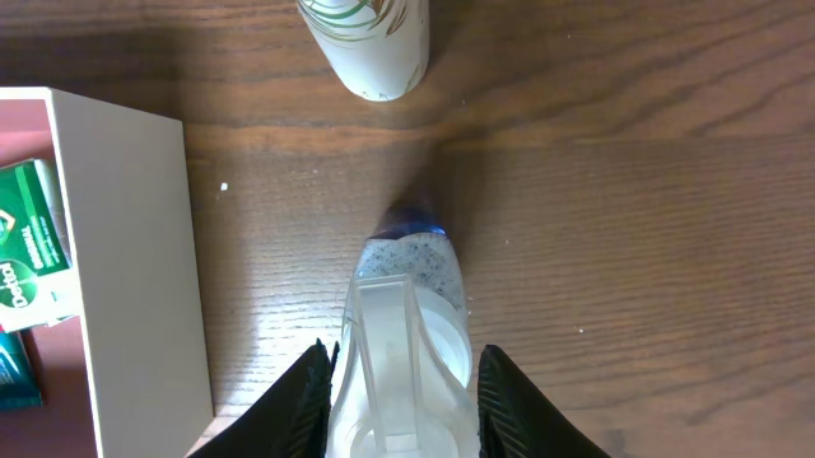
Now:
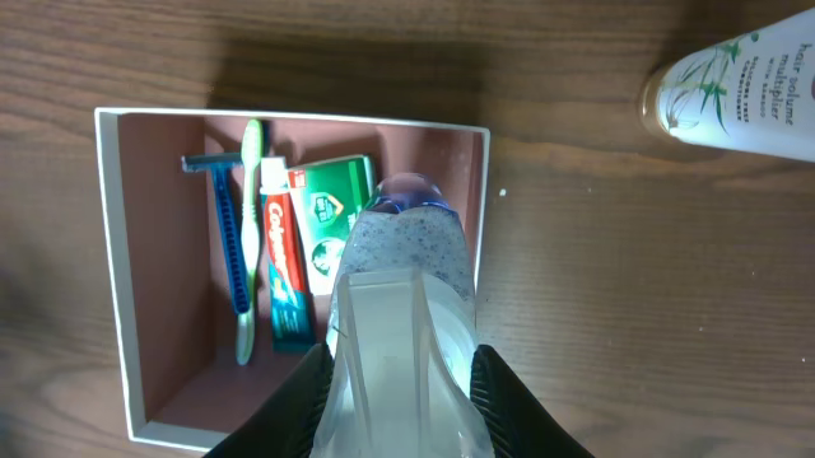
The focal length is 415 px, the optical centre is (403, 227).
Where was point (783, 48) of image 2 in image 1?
out of view
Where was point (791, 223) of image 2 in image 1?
[531, 181]
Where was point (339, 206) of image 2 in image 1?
[10, 220]
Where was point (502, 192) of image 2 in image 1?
[223, 187]
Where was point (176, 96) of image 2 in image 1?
out of view
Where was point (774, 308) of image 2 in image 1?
[539, 277]
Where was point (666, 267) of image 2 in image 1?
hidden
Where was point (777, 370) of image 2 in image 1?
[560, 347]
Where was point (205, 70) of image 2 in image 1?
out of view
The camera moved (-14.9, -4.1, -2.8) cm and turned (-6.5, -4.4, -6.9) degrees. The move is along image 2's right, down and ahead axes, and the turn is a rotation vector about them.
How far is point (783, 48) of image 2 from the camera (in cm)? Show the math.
Same point in image 1: out of view, so can't triangulate
Depth by eye ≈ 15.0 cm
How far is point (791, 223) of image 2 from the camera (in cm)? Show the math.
Same point in image 1: (531, 181)
Lens distortion: small
Without the rotation = (531, 181) rotated by (6.5, 4.4, 6.9) degrees = (577, 149)
Shift in x = 577 - 791 = -214 px
Pixels from centre = 577 - 403 = 174 px
Depth = (focal length * move right - pixels from centre * move ahead) / shift = (415 * (-14.9) - 174 * (-2.8)) / (-214) = (-6183.5 - (-487.2)) / (-214) = -5696.3 / (-214) = 26.6 cm
